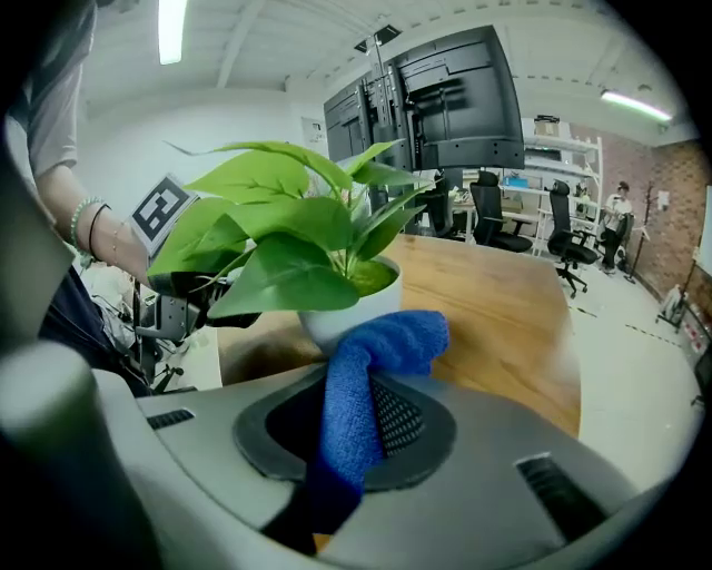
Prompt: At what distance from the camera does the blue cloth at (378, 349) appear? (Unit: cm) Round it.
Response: 10 centimetres or so.

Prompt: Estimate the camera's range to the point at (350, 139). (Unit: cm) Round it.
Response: I'd estimate 87 centimetres.

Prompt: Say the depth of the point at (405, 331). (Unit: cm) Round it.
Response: It's roughly 11 centimetres from the lens.

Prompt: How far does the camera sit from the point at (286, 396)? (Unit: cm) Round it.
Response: It's 6 centimetres away.

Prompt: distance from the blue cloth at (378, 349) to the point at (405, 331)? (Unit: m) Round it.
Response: Just about 0.02 metres.

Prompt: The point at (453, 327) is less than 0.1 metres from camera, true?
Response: Nope

